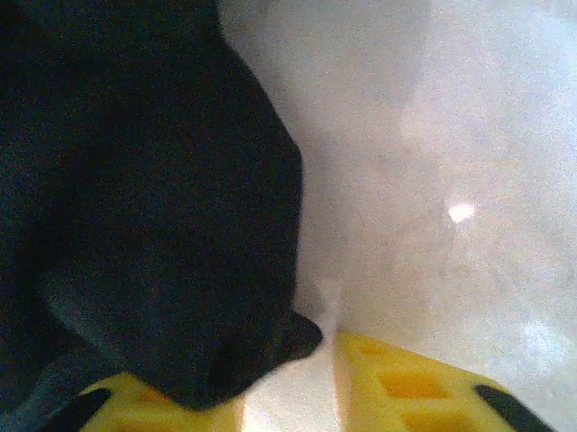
<question>Need depth of the surface at 419,138 from the camera. (in metres)</question>
<answer>0.067m</answer>
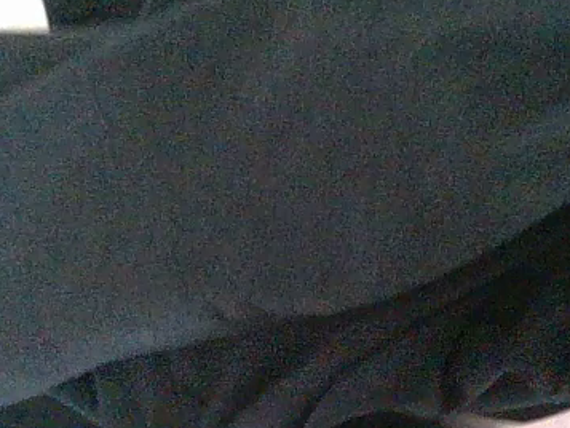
<question>Need depth of the surface at 294,307 from the camera. (in metres)</question>
<answer>0.136m</answer>
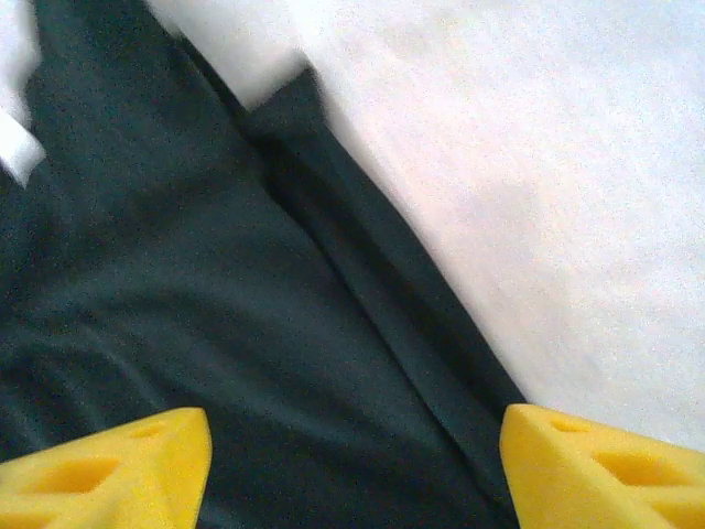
<question>Need depth of the surface at 636,402 from the camera. (in metres)</question>
<answer>0.151m</answer>
